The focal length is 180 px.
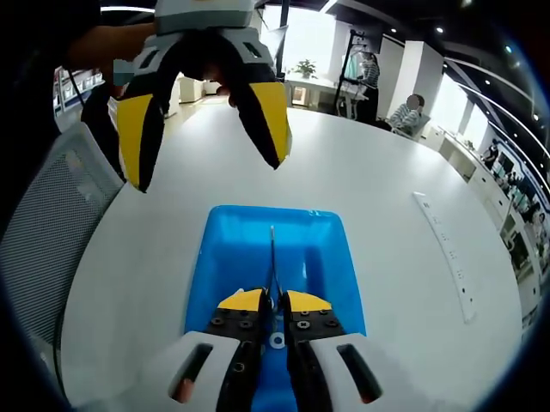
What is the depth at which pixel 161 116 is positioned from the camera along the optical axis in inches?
2.74

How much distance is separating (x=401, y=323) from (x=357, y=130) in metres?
0.589

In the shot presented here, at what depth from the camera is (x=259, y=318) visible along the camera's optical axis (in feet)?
0.243

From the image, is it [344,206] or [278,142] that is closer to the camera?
[278,142]

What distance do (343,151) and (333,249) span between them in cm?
30.7

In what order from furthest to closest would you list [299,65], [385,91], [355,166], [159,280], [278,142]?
[385,91] → [299,65] → [355,166] → [159,280] → [278,142]

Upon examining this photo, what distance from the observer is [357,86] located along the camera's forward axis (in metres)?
1.583

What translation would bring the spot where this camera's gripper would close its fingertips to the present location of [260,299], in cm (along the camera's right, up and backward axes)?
(-1.3, 0.9, 2.9)

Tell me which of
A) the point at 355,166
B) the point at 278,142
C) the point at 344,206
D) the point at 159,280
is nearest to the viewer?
the point at 278,142

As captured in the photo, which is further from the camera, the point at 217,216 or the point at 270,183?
the point at 270,183

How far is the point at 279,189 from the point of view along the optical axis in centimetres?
26.9

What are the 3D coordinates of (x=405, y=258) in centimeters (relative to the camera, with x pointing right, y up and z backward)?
(18.0, -6.8, -20.1)

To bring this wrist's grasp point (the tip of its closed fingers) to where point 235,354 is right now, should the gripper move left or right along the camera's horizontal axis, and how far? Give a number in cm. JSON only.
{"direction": "left", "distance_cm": 1.8}

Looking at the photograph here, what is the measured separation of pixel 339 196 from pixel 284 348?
0.738 ft

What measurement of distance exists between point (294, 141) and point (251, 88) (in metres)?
0.335

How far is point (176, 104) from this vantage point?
263.6cm

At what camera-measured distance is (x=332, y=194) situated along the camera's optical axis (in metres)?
0.275

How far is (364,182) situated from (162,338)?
38.1 centimetres

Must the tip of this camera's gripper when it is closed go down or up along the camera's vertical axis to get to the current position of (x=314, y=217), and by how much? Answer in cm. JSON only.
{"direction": "up", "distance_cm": 5.4}

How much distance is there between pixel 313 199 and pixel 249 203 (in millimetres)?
92

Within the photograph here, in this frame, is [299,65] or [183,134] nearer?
[183,134]

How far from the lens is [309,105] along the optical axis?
274.0 centimetres

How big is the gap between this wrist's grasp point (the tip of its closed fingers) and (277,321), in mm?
40

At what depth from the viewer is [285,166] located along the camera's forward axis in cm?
31.3

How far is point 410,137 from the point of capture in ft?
4.751

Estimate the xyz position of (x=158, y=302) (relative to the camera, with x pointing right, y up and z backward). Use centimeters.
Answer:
(-11.7, -9.2, -13.5)

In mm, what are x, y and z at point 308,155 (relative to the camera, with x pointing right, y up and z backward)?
(64, 110, -354)
